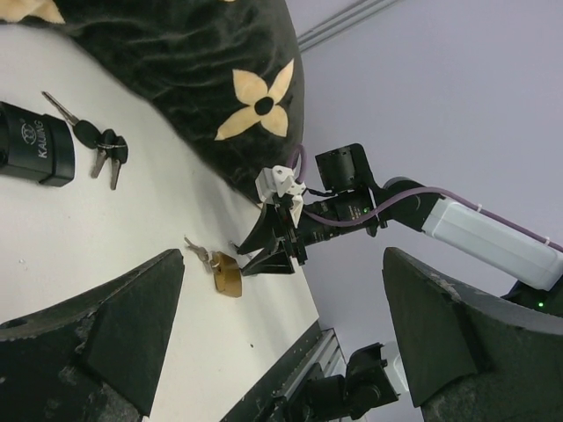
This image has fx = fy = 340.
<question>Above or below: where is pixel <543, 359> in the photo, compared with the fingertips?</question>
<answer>below</answer>
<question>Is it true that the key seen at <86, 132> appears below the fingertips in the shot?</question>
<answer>no</answer>
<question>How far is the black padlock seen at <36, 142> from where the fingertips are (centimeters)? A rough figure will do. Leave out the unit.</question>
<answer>22</answer>
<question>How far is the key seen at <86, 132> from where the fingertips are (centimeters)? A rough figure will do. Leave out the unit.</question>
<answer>28</answer>
